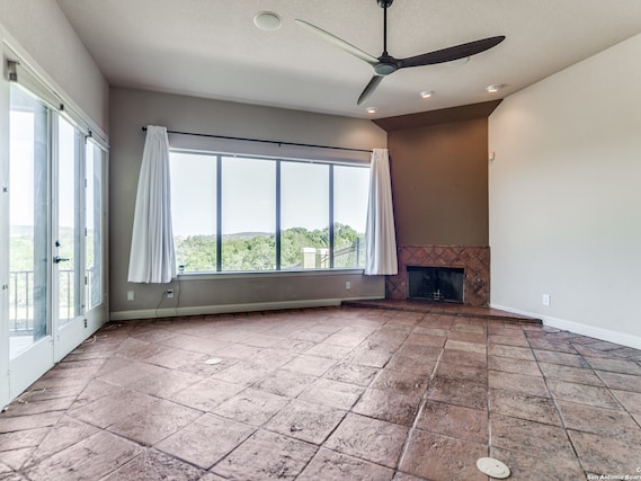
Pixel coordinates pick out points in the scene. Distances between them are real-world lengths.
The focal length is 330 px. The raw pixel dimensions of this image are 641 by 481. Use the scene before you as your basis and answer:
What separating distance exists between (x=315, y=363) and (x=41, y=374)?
2207mm

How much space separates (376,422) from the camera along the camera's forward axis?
1.97 m

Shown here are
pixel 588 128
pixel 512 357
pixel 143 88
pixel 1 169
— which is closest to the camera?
pixel 1 169

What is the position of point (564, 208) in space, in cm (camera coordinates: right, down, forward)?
(301, -39, 401)

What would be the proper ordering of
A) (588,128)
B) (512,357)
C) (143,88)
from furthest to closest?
(143,88) > (588,128) > (512,357)

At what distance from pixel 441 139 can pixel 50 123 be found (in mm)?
5007

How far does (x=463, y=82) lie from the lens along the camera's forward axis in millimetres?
4217

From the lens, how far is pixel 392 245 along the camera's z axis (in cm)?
539

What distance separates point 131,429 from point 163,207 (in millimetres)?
3112

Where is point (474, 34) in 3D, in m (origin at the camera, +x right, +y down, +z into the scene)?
(1.51, -2.02, 3.20)

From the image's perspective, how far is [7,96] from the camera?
2194 mm

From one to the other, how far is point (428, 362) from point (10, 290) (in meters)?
3.29

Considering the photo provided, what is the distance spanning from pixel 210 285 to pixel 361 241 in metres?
2.54

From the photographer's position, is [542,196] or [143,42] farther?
[542,196]

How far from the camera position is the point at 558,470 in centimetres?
155

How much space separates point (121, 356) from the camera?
3096 millimetres

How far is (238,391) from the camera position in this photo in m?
2.39

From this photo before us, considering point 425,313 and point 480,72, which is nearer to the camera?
point 480,72

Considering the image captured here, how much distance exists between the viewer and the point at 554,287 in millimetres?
4148

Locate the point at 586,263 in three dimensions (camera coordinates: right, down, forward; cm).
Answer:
(309, 26, 378)

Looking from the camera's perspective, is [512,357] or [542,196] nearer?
[512,357]

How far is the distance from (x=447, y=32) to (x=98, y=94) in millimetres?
3970

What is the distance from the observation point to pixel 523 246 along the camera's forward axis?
4544 mm
